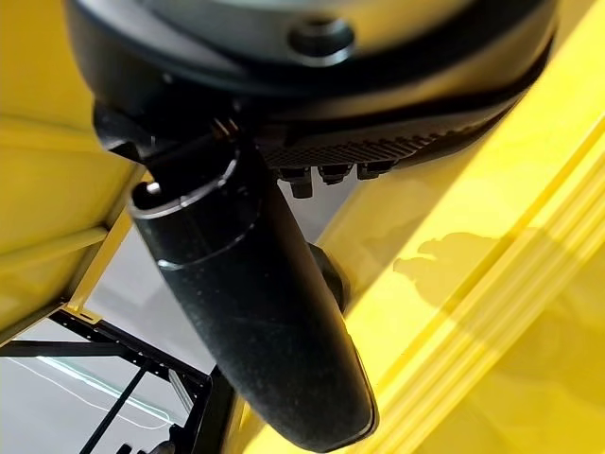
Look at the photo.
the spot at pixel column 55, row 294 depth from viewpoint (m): 0.452
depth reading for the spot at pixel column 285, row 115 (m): 0.062
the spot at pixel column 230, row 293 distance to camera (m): 0.062
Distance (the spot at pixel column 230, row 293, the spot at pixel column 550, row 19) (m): 0.097
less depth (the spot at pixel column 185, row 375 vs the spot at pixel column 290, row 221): spot at pixel column 290, row 221
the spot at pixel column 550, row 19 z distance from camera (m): 0.065
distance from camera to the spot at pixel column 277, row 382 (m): 0.074
